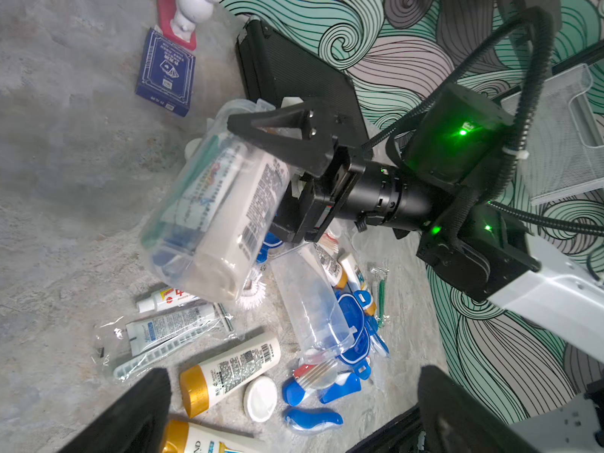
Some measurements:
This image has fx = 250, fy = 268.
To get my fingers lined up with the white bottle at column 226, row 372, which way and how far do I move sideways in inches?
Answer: 2.9in to the left.
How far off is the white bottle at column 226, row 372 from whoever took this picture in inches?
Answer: Roughly 11.0in.
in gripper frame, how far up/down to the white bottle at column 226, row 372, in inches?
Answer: 6.6in down.
